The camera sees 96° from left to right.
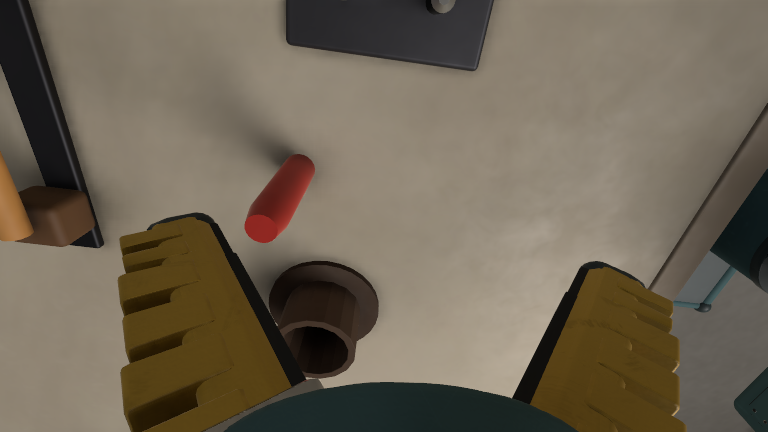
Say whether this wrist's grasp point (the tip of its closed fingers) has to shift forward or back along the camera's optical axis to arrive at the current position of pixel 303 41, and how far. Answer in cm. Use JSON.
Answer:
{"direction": "forward", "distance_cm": 19.9}

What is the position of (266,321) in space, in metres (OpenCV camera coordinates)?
(-0.025, 0.022, 0.074)

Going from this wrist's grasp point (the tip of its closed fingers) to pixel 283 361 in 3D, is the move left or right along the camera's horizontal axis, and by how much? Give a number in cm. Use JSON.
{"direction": "left", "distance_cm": 2.3}

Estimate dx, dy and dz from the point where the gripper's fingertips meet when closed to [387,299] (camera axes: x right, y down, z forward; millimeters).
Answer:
(1, 94, 359)

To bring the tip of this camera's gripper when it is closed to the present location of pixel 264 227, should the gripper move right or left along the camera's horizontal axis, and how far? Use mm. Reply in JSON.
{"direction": "left", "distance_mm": 97}

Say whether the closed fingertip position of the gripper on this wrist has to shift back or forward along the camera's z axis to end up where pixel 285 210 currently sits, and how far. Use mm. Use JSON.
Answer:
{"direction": "forward", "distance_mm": 168}

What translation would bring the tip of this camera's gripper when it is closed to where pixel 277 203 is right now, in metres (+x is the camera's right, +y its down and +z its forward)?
(-0.090, -0.030, 0.165)

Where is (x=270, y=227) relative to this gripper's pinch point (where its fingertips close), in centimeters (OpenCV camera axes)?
(-9.3, -1.1, 15.4)

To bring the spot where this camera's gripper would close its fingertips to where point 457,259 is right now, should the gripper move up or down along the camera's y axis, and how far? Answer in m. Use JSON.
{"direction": "down", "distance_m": 0.035}

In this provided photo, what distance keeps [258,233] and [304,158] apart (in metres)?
0.124

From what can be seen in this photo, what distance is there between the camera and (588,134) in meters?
0.361

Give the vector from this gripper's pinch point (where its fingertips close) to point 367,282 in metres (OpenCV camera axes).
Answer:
(-0.026, 0.067, 0.340)

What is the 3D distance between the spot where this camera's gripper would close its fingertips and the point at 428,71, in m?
0.273

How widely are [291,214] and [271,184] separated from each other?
3.5cm

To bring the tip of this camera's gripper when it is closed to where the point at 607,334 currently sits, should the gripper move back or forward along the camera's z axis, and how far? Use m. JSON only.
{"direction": "back", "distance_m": 0.036}

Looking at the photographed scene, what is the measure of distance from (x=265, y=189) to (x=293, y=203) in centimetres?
2.7

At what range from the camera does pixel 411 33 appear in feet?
1.019

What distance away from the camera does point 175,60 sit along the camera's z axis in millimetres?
335

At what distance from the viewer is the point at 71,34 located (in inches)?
12.83

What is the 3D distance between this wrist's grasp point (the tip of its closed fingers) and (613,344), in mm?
62
